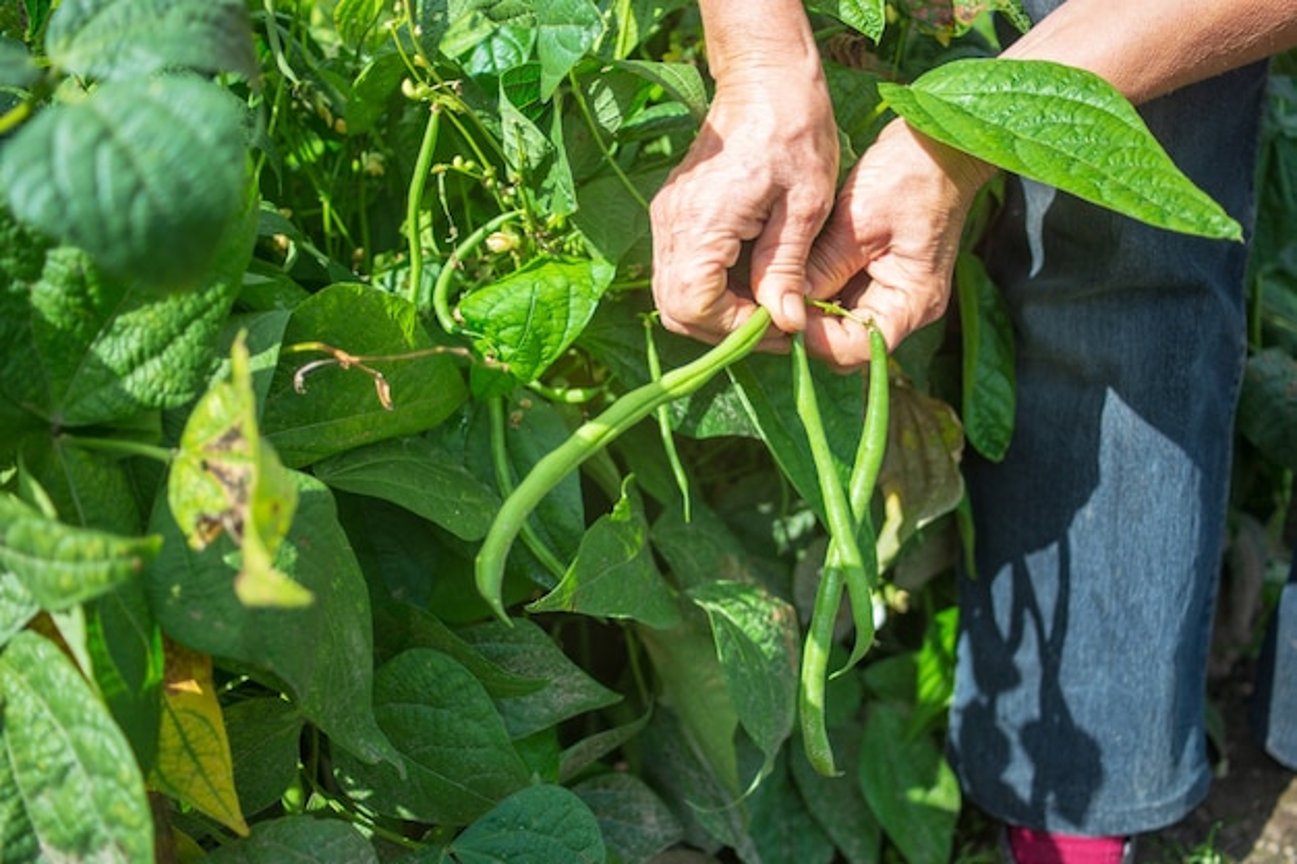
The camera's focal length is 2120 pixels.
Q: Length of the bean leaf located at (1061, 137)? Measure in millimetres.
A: 138 mm
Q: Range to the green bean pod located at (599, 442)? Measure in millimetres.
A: 758 mm
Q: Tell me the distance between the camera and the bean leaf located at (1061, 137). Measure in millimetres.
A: 767 mm
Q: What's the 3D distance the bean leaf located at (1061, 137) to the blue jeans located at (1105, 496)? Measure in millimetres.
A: 265 mm
